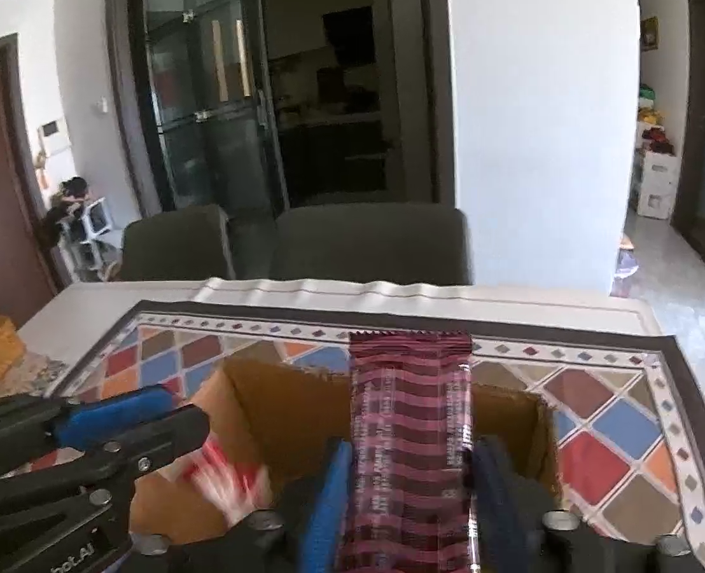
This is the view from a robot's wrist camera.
(1) Can you tell how far pixel column 194, row 144 is from the camera? Answer in a sentence.
Solution: The distance from the camera to pixel column 194, row 144 is 1676 mm.
(2) From the camera's point of view, is pixel column 662, row 276 or the maroon striped snack bar at column 410, row 463 farther away? Answer in a sentence.
Solution: Of the maroon striped snack bar at column 410, row 463 and pixel column 662, row 276, the more distant from the viewpoint is pixel column 662, row 276.
(3) What's the camera depth reading for pixel column 111, row 201? Answer in a sentence.
Solution: Judging by eye, pixel column 111, row 201 is 1840 mm from the camera.
(4) does pixel column 661, row 278 sit closer to the lens than pixel column 309, row 555 does
Solution: nope
(5) Which is nearer to the camera, would you say: pixel column 279, row 478 or pixel column 126, row 435? Answer in a sentence.
Solution: Of pixel column 279, row 478 and pixel column 126, row 435, the lower depth value goes to pixel column 126, row 435.
(6) Straight-line distance, the maroon striped snack bar at column 410, row 463 to pixel column 279, row 478? Answer in a sentence.
Solution: Measured point to point, the maroon striped snack bar at column 410, row 463 and pixel column 279, row 478 are 273 mm apart.
(7) Now find how far pixel column 111, row 201 is from pixel column 662, row 276. Answer in a sentence.
Solution: The Euclidean distance from pixel column 662, row 276 to pixel column 111, row 201 measures 3210 mm.
